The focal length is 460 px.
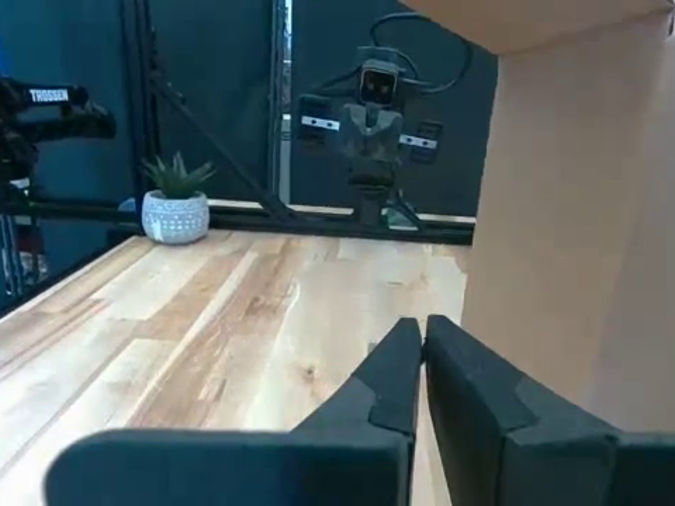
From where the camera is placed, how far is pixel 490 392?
6.5 centimetres

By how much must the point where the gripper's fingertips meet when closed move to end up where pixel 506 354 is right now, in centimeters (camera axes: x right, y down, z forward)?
(8.8, 4.6, 17.2)

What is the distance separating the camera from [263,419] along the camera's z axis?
0.340 meters

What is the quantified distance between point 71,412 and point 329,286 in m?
0.300

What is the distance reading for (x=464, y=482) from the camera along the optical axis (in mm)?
73

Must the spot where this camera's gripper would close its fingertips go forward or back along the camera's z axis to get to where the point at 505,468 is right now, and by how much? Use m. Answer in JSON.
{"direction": "back", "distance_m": 0.052}

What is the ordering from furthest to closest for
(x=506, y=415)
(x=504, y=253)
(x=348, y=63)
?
(x=348, y=63)
(x=504, y=253)
(x=506, y=415)

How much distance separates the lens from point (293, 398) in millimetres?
363

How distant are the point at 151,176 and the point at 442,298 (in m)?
0.475

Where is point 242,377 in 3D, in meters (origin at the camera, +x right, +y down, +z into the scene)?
(-0.079, 0.104, 0.388)

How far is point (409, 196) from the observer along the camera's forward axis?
0.834m

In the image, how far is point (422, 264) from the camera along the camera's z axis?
2.123 ft

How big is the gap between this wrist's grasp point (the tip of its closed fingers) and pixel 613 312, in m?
0.104

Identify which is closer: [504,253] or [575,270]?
[575,270]

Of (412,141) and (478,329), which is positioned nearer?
(478,329)

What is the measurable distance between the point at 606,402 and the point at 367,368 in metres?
0.150

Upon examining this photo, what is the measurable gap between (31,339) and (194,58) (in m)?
0.552

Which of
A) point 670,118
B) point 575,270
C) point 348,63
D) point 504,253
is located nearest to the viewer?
point 670,118

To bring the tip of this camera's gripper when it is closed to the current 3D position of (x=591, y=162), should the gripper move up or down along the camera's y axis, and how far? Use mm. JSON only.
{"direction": "up", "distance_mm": 58}

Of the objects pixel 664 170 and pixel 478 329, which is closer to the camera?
pixel 664 170

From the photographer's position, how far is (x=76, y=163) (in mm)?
776

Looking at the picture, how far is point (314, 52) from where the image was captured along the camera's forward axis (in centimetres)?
82.7

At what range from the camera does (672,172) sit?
0.483 feet

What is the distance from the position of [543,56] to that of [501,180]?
0.091 m

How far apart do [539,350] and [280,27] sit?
0.755 metres

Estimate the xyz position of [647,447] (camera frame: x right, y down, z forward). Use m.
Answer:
(0.023, 0.015, 0.032)

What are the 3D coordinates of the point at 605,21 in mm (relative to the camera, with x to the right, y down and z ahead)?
(107, -93, 172)
